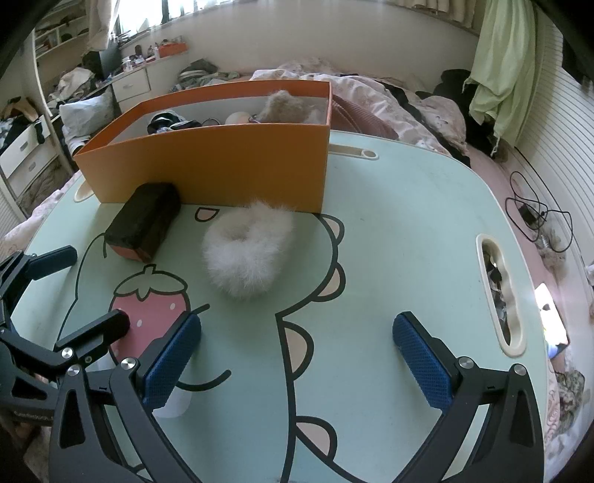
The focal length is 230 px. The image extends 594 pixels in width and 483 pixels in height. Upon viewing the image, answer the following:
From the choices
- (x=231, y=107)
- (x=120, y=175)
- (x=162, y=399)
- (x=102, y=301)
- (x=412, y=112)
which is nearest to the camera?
(x=162, y=399)

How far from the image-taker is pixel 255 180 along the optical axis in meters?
0.138

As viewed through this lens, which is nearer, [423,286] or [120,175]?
[423,286]

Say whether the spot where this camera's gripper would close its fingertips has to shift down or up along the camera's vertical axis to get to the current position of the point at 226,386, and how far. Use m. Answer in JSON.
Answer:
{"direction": "down", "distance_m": 0.029}

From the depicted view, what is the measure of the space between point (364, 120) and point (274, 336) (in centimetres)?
30.5

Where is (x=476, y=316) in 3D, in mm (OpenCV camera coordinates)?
(114, 43, 106)

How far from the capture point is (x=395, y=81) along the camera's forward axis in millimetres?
890

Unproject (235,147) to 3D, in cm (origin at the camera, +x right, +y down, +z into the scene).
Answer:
(-3.4, -5.7, 11.9)

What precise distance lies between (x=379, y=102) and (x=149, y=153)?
1.712 feet

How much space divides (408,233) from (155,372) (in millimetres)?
164

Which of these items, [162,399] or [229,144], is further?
[229,144]

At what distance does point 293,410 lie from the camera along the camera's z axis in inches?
3.31

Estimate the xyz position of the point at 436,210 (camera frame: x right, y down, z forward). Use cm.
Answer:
(11.7, -3.1, 16.2)

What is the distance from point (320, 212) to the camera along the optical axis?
0.159 m

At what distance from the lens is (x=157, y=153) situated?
0.123 metres

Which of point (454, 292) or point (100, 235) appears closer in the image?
point (454, 292)

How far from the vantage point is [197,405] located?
8.3 cm

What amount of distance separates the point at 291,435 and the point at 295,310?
6.4 centimetres

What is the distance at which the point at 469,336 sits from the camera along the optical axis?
0.099 metres

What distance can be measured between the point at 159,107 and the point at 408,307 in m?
0.317

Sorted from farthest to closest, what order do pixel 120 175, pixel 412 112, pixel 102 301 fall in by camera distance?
1. pixel 412 112
2. pixel 120 175
3. pixel 102 301

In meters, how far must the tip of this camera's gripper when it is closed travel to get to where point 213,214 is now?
0.092

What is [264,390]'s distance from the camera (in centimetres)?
9.0

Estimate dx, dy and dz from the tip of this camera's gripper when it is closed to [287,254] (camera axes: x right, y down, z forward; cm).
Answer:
(-0.6, -3.3, 0.8)

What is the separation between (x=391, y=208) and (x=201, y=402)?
175mm

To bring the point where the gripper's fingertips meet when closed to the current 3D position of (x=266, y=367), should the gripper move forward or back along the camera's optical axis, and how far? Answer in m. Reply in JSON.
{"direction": "back", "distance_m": 0.032}

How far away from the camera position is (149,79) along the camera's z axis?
0.841 meters
